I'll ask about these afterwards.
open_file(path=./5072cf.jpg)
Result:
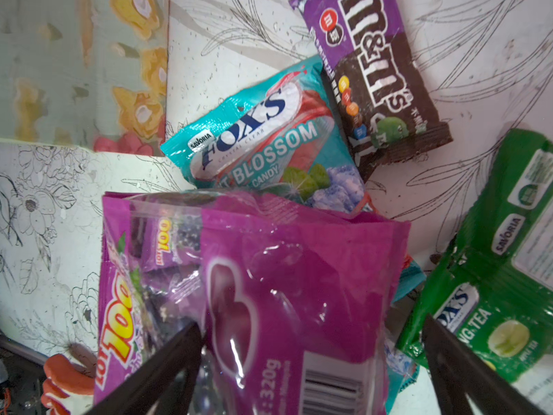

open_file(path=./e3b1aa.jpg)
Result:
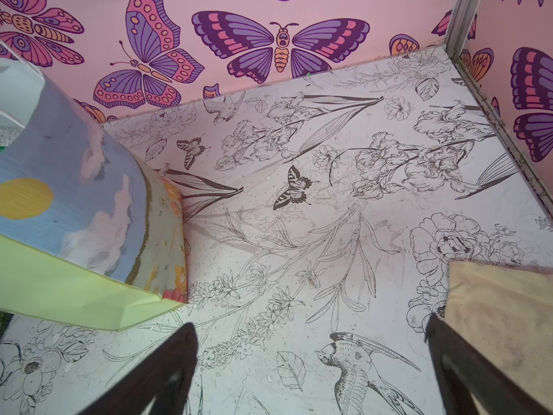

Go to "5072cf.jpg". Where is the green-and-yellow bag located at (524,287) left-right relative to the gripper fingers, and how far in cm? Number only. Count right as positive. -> +10.1
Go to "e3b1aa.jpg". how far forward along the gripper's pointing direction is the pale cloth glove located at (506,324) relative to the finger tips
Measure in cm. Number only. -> 12.4
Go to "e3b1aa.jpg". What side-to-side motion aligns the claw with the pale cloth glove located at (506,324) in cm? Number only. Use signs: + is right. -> +22.6
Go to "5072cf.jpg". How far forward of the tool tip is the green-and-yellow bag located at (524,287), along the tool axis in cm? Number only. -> 2.1
